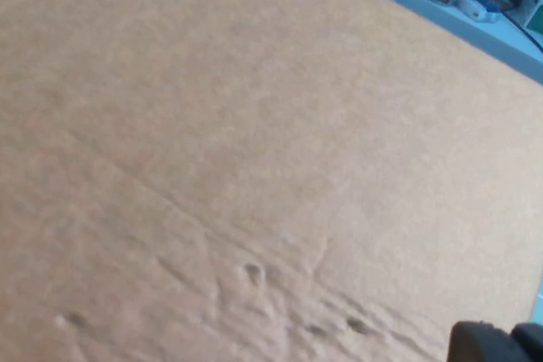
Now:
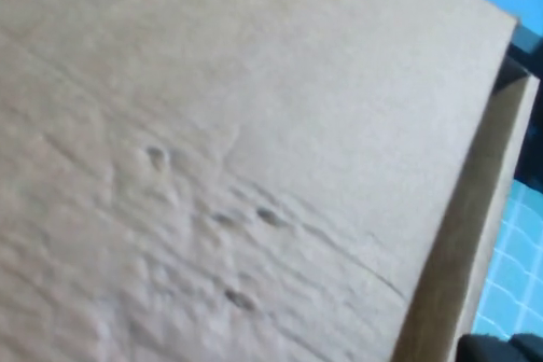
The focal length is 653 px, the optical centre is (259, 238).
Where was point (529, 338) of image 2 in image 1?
on the gripper
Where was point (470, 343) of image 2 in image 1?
on the gripper
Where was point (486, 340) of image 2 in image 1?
on the gripper
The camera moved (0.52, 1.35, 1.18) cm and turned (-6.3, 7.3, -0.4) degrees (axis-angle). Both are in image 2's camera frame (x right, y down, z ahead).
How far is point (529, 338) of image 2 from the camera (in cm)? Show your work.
Same point in image 1: it moves with the camera, so can't triangulate
Depth ≈ 11.2 cm
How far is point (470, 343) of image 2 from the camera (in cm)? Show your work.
Same point in image 1: it moves with the camera, so can't triangulate
Depth ≈ 10.8 cm
